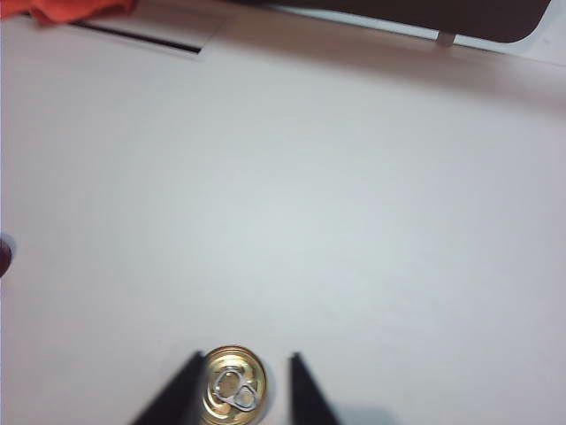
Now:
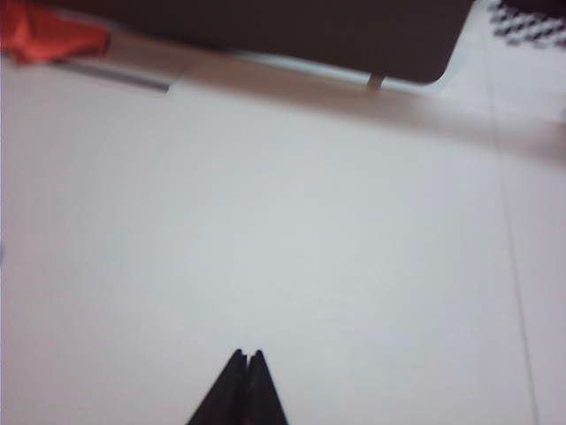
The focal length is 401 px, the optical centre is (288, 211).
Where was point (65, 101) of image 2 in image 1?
[88, 69]
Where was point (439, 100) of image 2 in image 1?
[526, 60]
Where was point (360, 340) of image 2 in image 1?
[421, 378]
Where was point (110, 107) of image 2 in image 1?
[135, 76]
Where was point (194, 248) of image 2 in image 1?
[224, 250]
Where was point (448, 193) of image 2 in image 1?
[538, 184]
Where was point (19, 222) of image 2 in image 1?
[35, 215]
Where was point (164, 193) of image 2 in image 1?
[192, 181]
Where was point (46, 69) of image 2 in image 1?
[68, 31]
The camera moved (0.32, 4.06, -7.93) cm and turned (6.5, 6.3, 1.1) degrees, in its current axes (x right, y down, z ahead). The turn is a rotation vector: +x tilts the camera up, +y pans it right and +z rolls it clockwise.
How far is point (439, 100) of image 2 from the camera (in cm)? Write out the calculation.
In image 1: (526, 60)
Lens distortion: small
Corrected for the turn = (526, 60) rotated by (-6.5, -6.3, -1.1) degrees = (461, 113)
Parallax in x = 461 − 439 = 22 px
Pixels from centre = 461 − 288 = 173 px
Depth = (focal length × move right − pixels from centre × move ahead) ÷ parallax = (401 × 0.32 − 173 × (-7.93)) ÷ 22 = (128.32 − (-1371.89)) ÷ 22 = 1500.21 ÷ 22 = 68.2 cm
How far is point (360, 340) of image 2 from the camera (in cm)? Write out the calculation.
In image 1: (421, 378)
Lens distortion: small
Corrected for the turn = (421, 378) rotated by (-6.5, -6.3, -1.1) degrees = (383, 426)
Parallax in y = 426 − 340 = 86 px
Pixels from centre = 426 − 211 = 215 px
Depth = (focal length × move down − pixels from centre × move ahead) ÷ parallax = (401 × 4.06 − 215 × (-7.93)) ÷ 86 = (1628.06 − (-1704.95)) ÷ 86 = 3333.01 ÷ 86 = 38.8 cm
